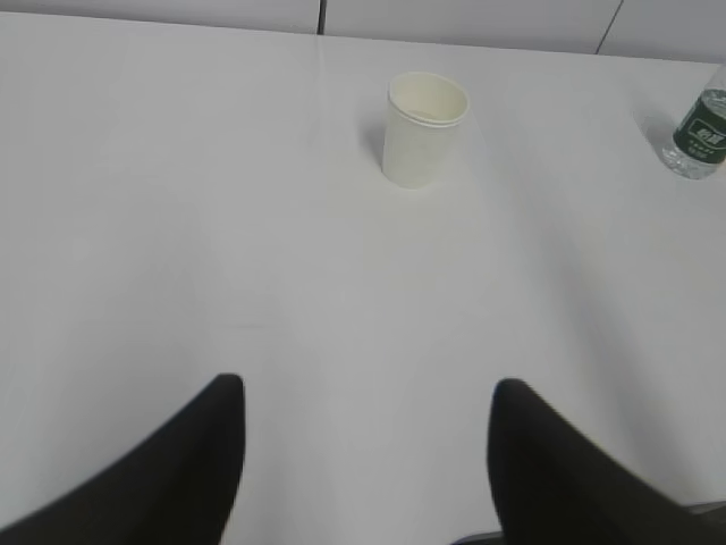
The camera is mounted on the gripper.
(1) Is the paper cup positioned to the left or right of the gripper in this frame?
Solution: Right
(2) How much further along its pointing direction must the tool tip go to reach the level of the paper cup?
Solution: 42.4 centimetres
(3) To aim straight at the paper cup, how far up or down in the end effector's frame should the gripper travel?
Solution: 1.9 centimetres up
